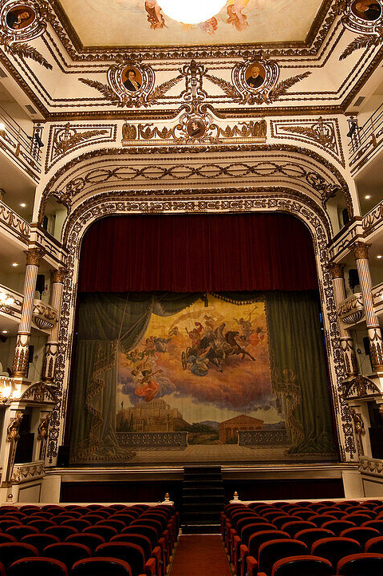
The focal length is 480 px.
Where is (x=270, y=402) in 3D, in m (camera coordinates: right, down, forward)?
(2.82, 4.04, 17.77)

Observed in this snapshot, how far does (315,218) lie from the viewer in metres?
18.3

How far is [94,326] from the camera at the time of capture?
61.3 feet

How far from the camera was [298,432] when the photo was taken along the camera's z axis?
1745 cm

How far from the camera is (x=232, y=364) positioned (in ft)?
59.7

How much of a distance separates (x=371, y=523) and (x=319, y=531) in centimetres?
110

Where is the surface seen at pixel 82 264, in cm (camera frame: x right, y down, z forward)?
(-412, -93, 1838)

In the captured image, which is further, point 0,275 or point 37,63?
point 0,275

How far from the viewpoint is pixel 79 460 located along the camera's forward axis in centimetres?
1719

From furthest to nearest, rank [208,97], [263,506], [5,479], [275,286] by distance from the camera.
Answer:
1. [275,286]
2. [208,97]
3. [5,479]
4. [263,506]

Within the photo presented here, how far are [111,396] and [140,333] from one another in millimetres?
2431

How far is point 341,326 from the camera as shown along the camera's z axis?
1649cm

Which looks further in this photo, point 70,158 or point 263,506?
point 70,158

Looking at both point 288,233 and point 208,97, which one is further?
point 288,233

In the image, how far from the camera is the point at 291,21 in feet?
45.2

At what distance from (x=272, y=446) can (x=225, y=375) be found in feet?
9.39

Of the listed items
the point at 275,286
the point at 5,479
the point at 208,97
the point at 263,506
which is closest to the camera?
the point at 263,506

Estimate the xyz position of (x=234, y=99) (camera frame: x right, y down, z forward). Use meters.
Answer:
(1.42, -6.15, 15.20)

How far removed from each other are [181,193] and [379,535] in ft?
50.2

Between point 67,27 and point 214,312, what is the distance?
10995 mm

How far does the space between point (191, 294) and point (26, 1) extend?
36.9 feet

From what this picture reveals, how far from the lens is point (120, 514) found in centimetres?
744

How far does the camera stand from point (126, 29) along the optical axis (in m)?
14.1
